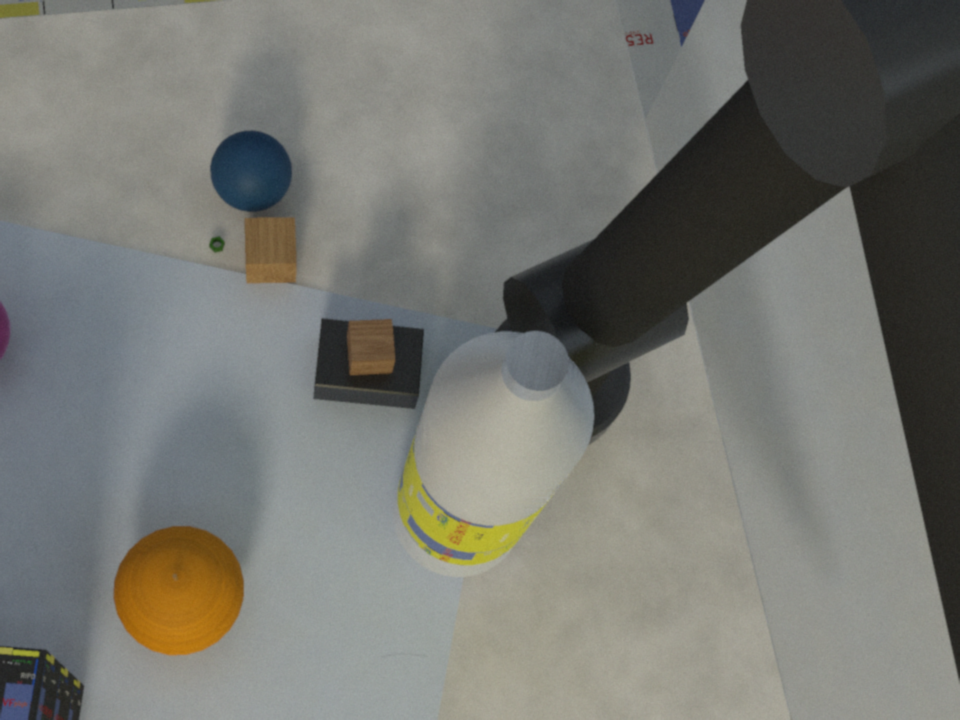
Question: depth check: the block at column 368, row 385 beyond the bottle at column 490, row 450? Reply YES or NO.
Answer: YES

Question: Depth to pixel column 662, row 243, please. Answer in a sentence.
Answer: It's 67 cm away.

Question: Is the ball at column 251, row 171 nearer than 200 cm to the camera or not? Reply YES or NO.
Answer: YES

Question: Tell me how far into the scene the cube at column 270, row 250 sits, measured from the camera. Tell me briefly.
Answer: Roughly 97 cm.

Question: Along the viewing direction, how far away is pixel column 825, row 32? Answer in a sentence.
Answer: I'd estimate 46 cm.

Question: How far do you reckon the ball at column 251, row 171 is from the block at column 368, row 385? Tell me briefly.
Answer: 17 cm or so.

